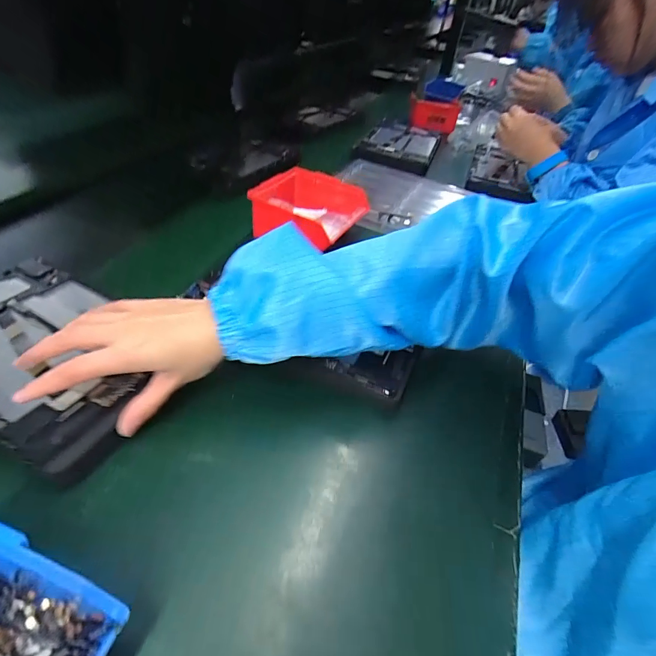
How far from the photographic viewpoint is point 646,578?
0.184m

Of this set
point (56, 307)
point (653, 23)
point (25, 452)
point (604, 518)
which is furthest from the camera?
point (653, 23)

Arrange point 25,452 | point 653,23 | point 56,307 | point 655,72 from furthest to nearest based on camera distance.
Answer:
1. point 655,72
2. point 653,23
3. point 56,307
4. point 25,452

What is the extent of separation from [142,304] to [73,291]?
0.144m

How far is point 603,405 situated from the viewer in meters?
0.253

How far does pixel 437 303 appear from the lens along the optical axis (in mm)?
323

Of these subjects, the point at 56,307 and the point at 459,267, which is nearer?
the point at 459,267

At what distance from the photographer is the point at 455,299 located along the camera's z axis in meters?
0.326

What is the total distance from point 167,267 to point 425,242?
1.754 ft

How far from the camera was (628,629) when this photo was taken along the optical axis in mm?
186

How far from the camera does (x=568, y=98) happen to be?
3.225 ft

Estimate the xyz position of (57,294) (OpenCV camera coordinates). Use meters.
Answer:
(-0.276, -0.034, 0.390)

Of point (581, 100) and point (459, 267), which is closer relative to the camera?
point (459, 267)

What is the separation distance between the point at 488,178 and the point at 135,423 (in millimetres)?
718

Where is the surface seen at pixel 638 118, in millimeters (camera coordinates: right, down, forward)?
(478, -323, 585)

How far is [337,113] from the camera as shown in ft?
3.021

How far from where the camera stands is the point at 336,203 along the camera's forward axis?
0.567m

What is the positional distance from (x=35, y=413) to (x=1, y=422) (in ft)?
0.069

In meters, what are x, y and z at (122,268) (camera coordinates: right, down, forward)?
(-0.363, -0.106, 0.673)

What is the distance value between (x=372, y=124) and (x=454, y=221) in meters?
0.708

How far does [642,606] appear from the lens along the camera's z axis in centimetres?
18.3

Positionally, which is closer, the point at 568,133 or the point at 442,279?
the point at 442,279

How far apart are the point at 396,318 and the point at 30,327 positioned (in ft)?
1.079
